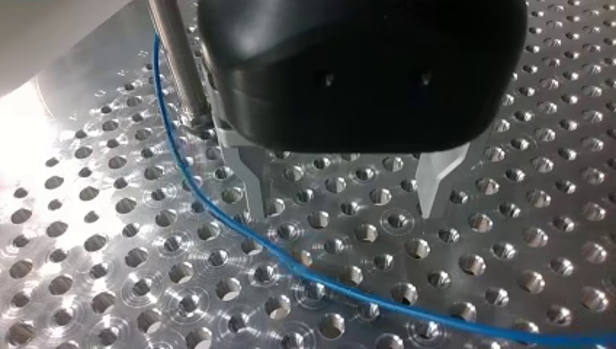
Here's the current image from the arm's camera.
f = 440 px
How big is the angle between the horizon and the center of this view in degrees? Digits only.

48

